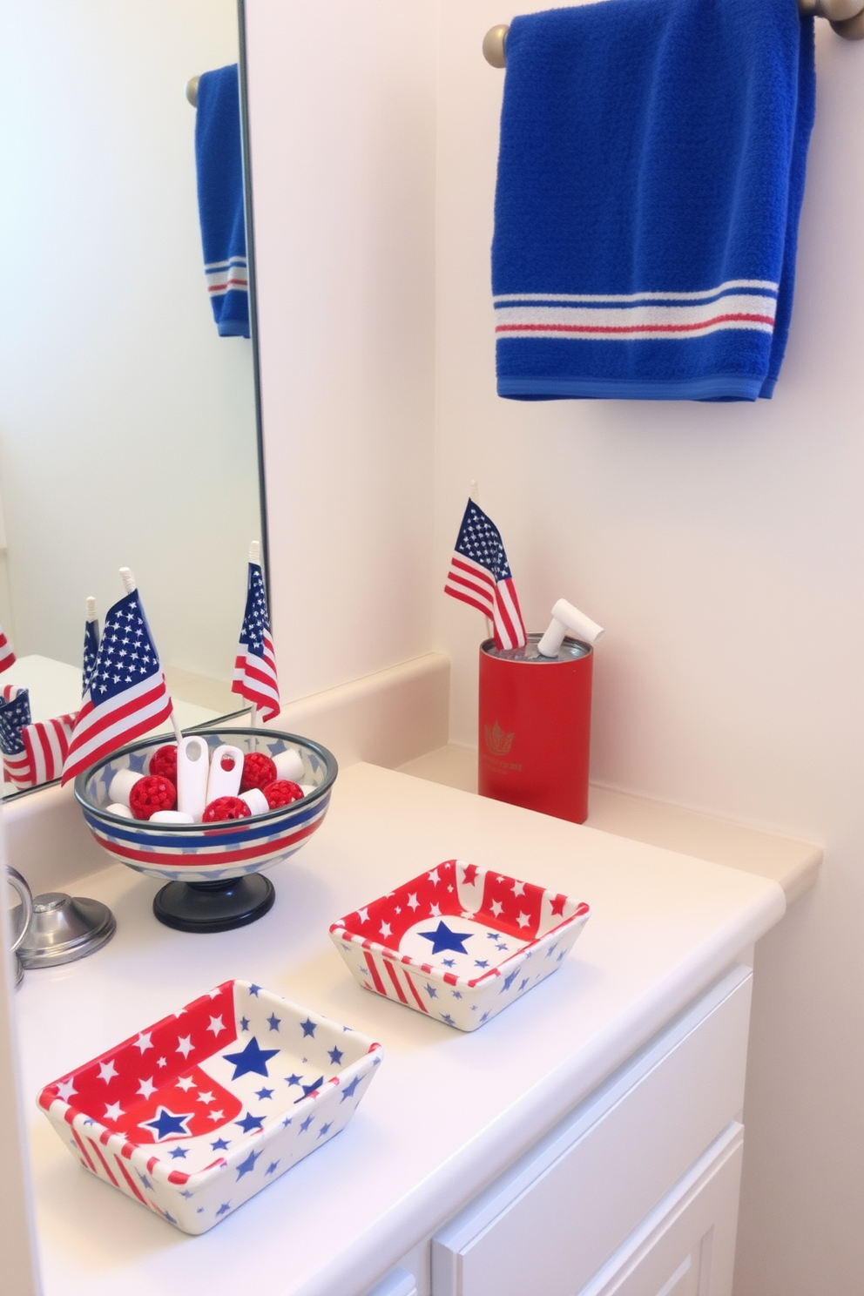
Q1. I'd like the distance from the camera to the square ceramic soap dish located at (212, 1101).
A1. That's 87.2 cm.

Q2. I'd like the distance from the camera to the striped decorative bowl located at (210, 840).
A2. That's 97.0 cm.

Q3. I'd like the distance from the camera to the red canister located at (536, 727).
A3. That's 117.9 cm.

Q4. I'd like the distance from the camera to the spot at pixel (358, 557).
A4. That's 126.9 cm.

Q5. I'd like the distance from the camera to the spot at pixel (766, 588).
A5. That's 115.1 cm.

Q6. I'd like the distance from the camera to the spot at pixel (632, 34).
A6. That's 107.7 cm.

